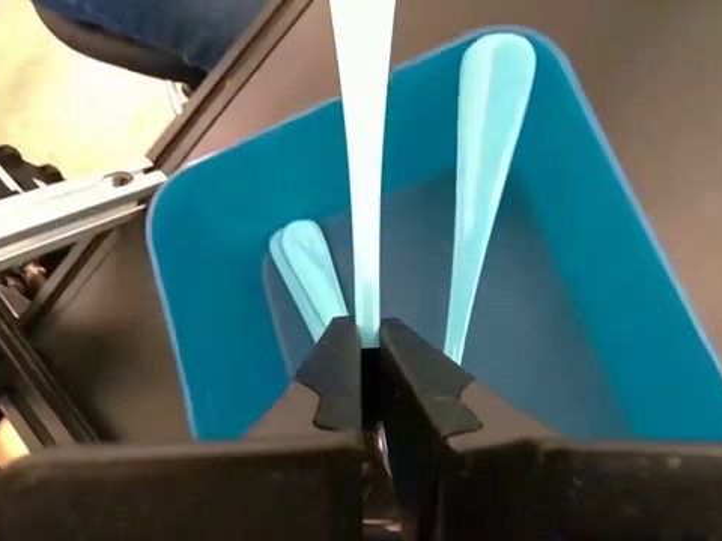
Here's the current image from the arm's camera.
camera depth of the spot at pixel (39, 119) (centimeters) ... 111
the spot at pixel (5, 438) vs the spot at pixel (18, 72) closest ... spot at pixel (5, 438)
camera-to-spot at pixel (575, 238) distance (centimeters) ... 16
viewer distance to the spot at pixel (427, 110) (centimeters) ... 17
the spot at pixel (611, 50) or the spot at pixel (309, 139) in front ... spot at pixel (309, 139)
